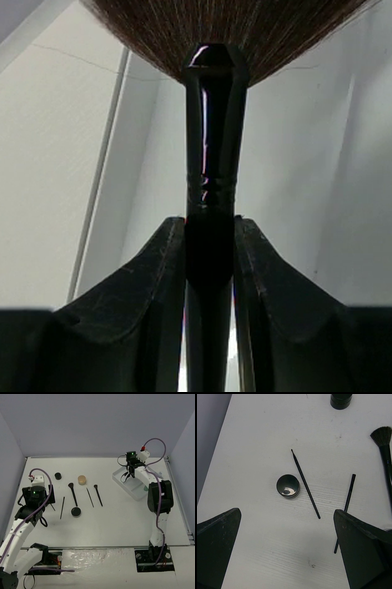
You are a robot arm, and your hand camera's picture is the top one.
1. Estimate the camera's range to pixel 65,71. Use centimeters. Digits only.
28.3
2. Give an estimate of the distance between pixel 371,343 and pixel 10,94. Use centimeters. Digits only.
29.7
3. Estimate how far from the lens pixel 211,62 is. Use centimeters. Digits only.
11.6
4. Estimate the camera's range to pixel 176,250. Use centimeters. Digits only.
11.6
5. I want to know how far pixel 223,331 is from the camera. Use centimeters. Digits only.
13.3
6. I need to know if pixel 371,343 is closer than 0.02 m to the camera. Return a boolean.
false
